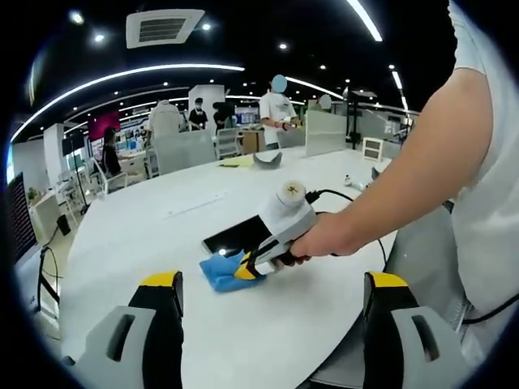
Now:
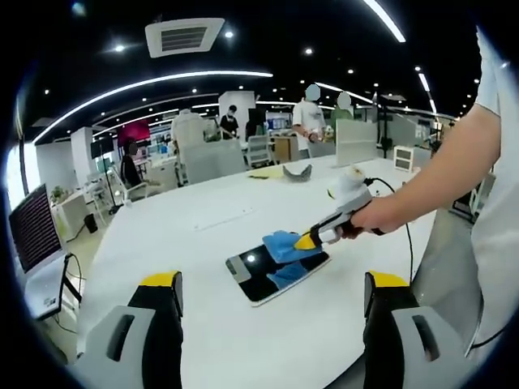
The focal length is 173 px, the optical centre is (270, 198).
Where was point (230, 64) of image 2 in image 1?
[204, 57]
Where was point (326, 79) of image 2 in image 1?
[297, 75]
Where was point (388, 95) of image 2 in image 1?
[359, 91]
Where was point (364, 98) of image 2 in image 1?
[334, 93]
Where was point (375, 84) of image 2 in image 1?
[347, 80]
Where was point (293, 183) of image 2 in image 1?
[264, 170]
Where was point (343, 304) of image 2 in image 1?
[325, 274]
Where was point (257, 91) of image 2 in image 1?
[227, 86]
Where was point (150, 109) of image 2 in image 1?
[121, 103]
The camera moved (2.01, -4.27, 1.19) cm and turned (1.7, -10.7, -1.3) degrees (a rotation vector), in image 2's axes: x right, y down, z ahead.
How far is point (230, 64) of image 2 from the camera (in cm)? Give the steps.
Same point in image 1: (204, 57)
Lens distortion: too large to triangulate
Estimated depth ≈ 320.7 cm
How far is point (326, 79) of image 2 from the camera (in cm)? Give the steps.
Same point in image 1: (297, 75)
Lens distortion: too large to triangulate
Estimated depth ≈ 417.4 cm
